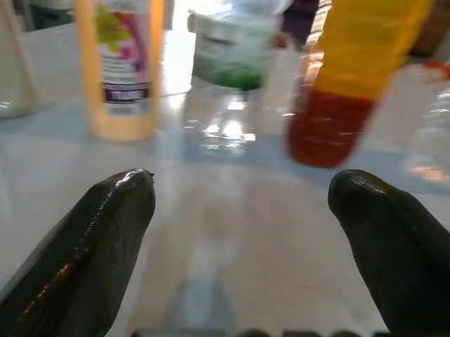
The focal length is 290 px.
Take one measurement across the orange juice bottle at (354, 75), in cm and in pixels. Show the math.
Actual span ≈ 5.8 cm
Endpoints: (308, 53), (383, 89)
Span in the image = √((383 - 308)² + (89 - 53)²) = 83 px
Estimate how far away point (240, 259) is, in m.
0.151
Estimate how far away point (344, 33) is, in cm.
18.2
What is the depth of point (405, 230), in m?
0.067
